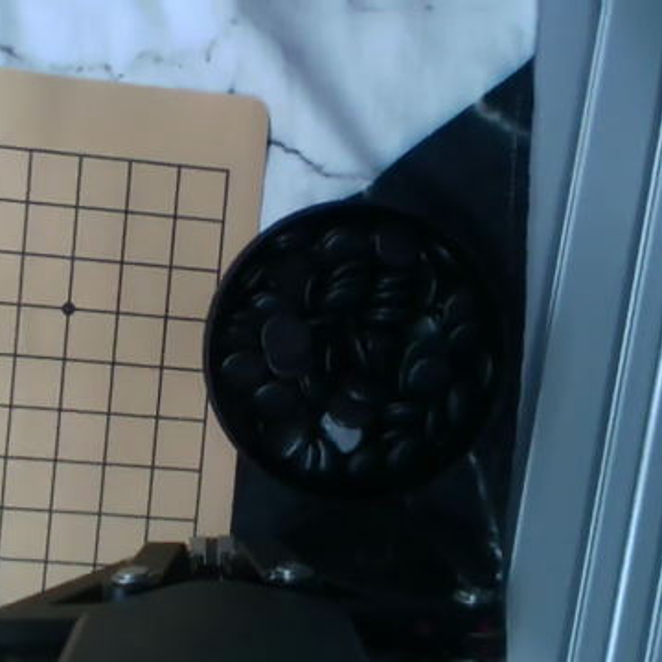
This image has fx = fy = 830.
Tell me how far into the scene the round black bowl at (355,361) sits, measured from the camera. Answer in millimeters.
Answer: 358 millimetres
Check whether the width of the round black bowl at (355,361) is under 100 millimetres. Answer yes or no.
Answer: no
